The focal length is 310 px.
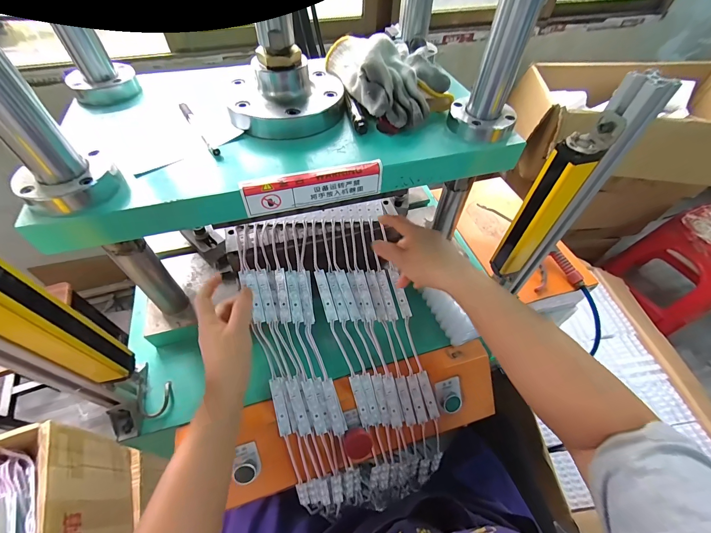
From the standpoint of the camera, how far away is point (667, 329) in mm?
1233

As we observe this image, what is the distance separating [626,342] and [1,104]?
4.164ft

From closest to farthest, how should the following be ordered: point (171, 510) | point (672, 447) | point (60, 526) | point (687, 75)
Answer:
1. point (672, 447)
2. point (171, 510)
3. point (60, 526)
4. point (687, 75)

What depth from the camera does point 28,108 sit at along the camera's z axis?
240mm

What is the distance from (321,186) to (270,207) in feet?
0.190

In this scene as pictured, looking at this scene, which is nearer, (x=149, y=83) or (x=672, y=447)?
(x=672, y=447)

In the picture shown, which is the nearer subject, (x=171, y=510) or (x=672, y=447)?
(x=672, y=447)

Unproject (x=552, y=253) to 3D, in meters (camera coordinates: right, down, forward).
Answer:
(0.355, -0.024, 0.567)

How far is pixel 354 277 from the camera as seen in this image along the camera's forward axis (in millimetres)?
468

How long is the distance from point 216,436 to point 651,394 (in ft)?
3.383

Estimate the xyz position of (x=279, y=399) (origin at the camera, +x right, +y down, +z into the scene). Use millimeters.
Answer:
(-101, 176, 418)

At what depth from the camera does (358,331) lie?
44.4 centimetres

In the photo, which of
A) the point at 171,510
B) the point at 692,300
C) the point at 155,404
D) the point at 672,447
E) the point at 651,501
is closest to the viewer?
the point at 651,501

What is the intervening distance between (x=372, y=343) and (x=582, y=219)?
4.084 ft

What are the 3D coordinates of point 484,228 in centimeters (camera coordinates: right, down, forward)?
(26.3, -7.8, 64.0)

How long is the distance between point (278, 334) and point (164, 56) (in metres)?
0.871

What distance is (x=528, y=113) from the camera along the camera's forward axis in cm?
109.0

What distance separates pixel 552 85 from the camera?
1118mm

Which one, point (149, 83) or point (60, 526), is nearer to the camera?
point (149, 83)

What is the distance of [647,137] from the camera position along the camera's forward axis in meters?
1.060

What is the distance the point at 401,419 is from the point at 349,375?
0.335 feet

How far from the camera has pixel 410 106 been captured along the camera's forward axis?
36.2cm

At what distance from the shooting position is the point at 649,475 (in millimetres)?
250
